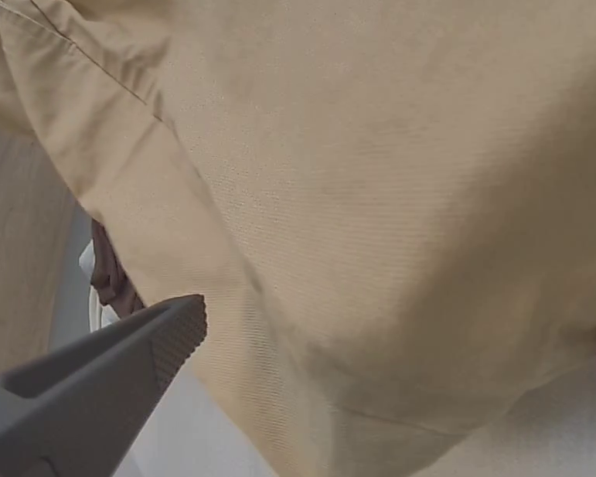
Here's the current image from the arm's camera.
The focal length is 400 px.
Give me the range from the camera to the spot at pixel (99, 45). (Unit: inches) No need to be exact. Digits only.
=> 7
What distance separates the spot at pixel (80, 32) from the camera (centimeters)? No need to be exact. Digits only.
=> 17
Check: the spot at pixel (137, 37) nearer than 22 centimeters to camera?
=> Yes.
